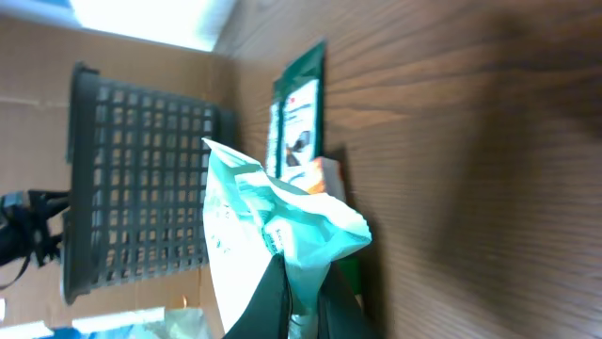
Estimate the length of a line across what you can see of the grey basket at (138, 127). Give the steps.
Real size ≈ 35.3 cm
Edge pixels: (135, 280), (146, 88)
Size in pixels = √((146 - 135)² + (280 - 88)²) = 192 px
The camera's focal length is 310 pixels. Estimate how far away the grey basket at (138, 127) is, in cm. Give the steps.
Distance = focal length · real size / size in pixels = 310 · 35.3 / 192 = 57.0 cm
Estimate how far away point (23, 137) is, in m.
0.802
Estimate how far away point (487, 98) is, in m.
0.153
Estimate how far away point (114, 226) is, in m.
0.532
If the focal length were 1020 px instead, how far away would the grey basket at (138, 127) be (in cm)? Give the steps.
Distance = focal length · real size / size in pixels = 1020 · 35.3 / 192 = 187.5 cm
